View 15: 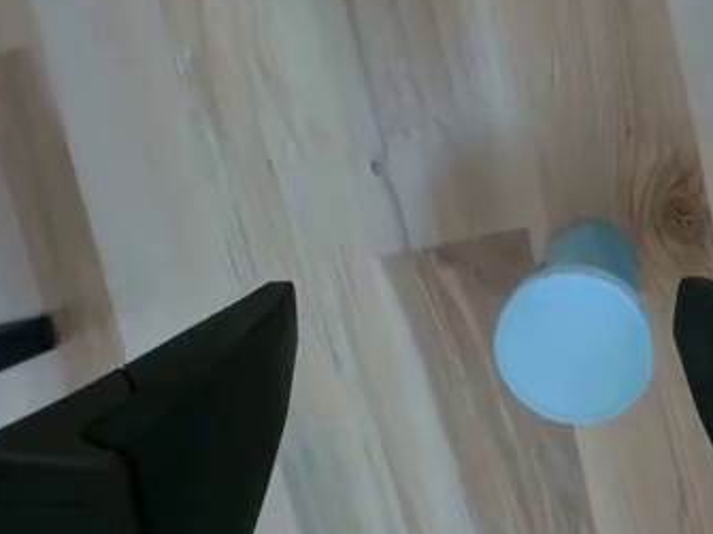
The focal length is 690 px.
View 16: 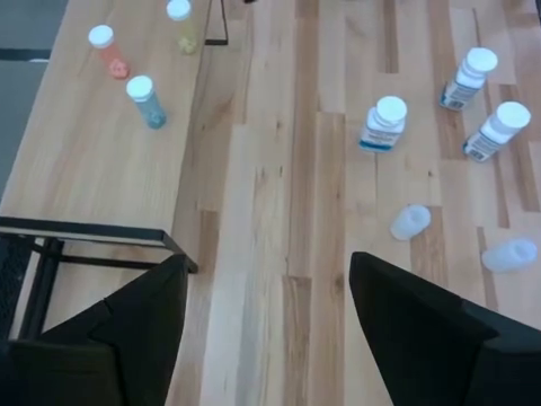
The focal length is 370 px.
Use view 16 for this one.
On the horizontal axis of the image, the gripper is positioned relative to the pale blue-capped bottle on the right.
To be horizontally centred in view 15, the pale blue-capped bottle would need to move left.
